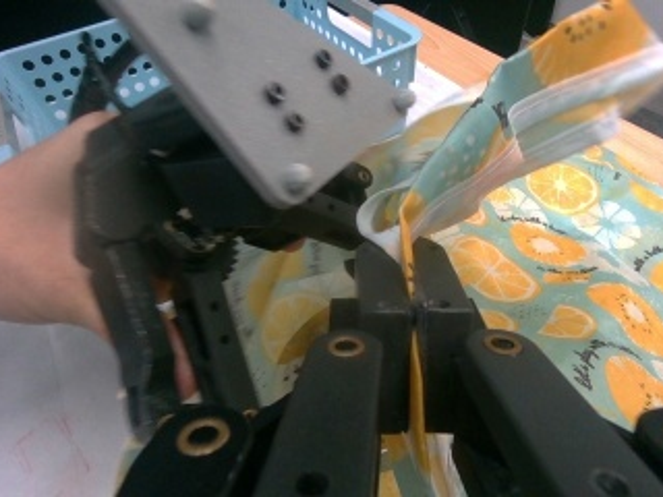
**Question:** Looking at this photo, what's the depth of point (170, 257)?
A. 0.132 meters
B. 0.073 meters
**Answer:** A

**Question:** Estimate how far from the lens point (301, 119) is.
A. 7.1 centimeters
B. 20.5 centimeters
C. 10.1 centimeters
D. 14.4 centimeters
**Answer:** C

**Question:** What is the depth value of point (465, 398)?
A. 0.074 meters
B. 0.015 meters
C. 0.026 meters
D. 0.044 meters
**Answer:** A

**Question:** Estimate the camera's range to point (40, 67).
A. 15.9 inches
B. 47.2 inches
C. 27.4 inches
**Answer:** A

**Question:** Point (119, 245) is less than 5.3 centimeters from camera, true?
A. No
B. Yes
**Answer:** A

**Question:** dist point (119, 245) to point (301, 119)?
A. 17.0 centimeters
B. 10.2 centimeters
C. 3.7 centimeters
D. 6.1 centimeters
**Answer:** D

